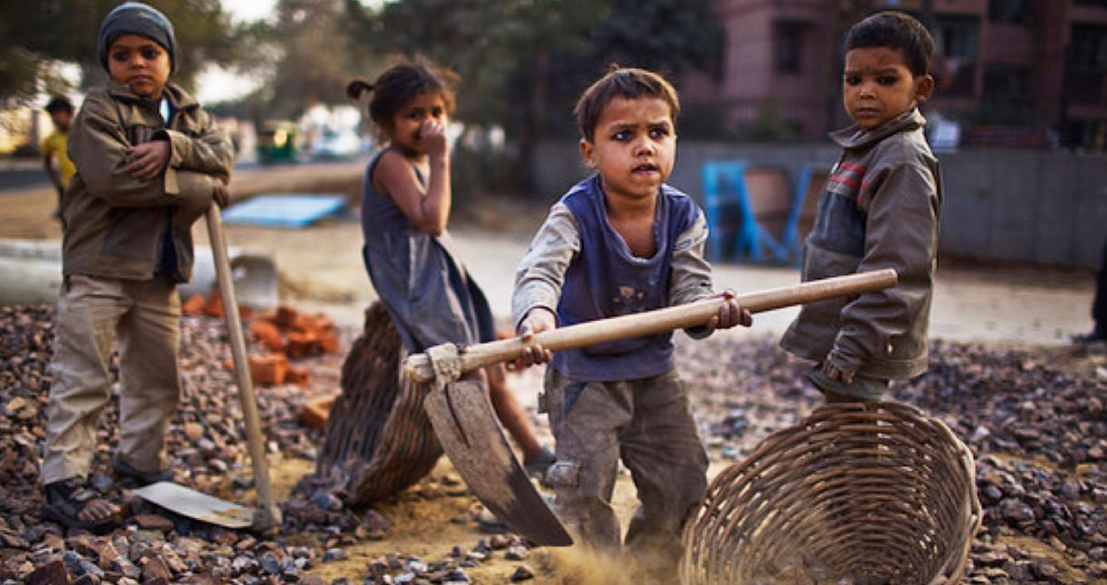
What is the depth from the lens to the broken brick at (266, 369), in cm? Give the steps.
Opposite edges: (249, 367), (289, 367)
Actual size across the line of sight ≈ 22.3 cm
Apparent size = 289 − 249 = 40 px
Focal length ≈ 910 px
Depth = focal length × actual size / apparent size = 910 × 22.3 / 40 = 507.3 cm
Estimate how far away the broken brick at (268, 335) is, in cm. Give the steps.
Opposite edges: (250, 323), (284, 349)
Actual size across the line of sight ≈ 28.2 cm
Apparent size = √((284 − 250)² + (349 − 323)²) = 43 px
Depth = focal length × actual size / apparent size = 910 × 28.2 / 43 = 596.8 cm
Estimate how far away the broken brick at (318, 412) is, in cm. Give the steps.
Opposite edges: (296, 412), (330, 412)
Actual size across the line of sight ≈ 16.6 cm
Apparent size = 330 − 296 = 34 px
Depth = focal length × actual size / apparent size = 910 × 16.6 / 34 = 444.3 cm
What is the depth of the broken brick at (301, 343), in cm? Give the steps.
Opposite edges: (285, 348), (318, 348)
Actual size across the line of sight ≈ 22.0 cm
Apparent size = 318 − 285 = 33 px
Depth = focal length × actual size / apparent size = 910 × 22.0 / 33 = 606.7 cm
